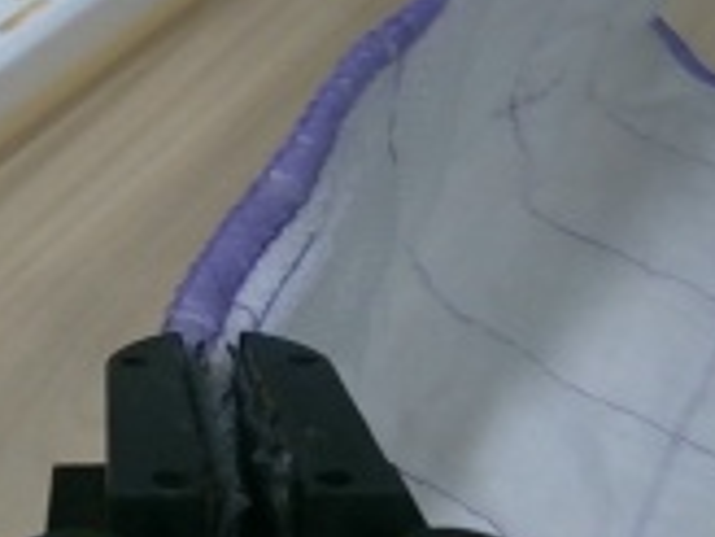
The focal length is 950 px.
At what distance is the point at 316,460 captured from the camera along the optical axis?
80 millimetres

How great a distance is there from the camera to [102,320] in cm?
23.0

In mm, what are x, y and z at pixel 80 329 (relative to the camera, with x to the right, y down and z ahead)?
(-68, 15, 227)

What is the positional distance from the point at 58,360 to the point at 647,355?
14.1 cm

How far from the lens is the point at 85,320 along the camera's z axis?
0.229 metres

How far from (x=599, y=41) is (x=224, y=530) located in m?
0.261

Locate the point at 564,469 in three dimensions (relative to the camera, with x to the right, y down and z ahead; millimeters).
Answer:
(44, 45, 221)

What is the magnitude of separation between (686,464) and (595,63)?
13.2 centimetres

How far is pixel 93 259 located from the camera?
24.2 cm

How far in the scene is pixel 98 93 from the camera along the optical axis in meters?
0.284

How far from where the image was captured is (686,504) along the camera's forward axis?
0.222 meters

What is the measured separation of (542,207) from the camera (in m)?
0.271

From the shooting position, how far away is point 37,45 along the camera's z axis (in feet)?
0.851

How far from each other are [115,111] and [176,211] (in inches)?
1.78

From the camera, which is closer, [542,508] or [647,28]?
[542,508]

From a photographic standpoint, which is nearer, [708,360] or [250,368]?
[250,368]

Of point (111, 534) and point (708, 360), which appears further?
point (708, 360)

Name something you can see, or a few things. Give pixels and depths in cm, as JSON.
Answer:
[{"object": "rack", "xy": [2, 19], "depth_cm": 28.3}, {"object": "cloth", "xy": [612, 307], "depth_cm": 25.3}]
